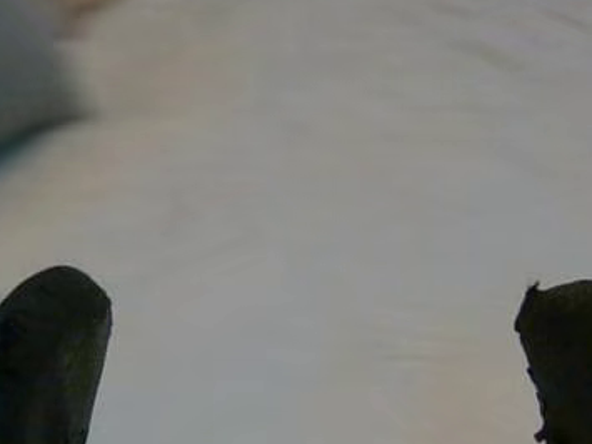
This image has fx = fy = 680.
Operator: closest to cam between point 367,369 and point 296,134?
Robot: point 367,369
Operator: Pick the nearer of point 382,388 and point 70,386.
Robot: point 70,386
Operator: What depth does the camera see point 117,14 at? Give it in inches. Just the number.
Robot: 31.4
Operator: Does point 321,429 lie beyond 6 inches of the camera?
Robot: yes
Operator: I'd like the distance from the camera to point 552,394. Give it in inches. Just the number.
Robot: 3.6
